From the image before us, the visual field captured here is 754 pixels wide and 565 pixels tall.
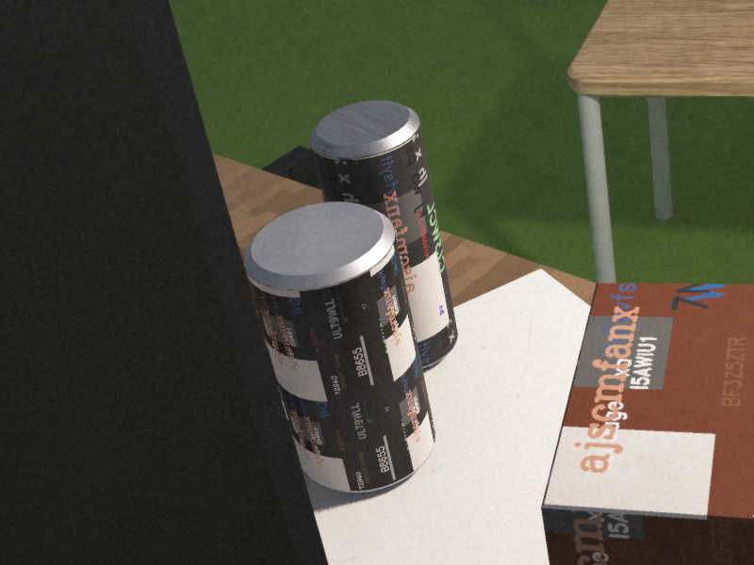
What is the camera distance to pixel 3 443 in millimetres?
268

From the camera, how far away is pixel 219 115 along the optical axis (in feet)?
9.427

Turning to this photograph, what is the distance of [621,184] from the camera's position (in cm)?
231.0

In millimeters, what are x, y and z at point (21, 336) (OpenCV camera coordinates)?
(-73, 11, 262)

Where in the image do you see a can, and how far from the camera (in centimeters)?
(342, 345), 53.4 centimeters

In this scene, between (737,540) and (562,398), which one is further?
(562,398)

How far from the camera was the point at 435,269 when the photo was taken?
628mm

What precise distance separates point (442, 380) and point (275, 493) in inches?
12.70

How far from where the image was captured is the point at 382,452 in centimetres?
56.9

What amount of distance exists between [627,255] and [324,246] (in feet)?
5.383

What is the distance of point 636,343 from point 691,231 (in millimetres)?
1811

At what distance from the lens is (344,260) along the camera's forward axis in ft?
1.718

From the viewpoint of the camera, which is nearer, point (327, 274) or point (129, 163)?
point (129, 163)

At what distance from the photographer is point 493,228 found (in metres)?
2.263

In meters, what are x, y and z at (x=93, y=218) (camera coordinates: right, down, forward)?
(-0.059, -0.013, 0.265)

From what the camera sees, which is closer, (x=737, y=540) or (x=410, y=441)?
(x=737, y=540)

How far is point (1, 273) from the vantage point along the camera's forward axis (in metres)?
0.255
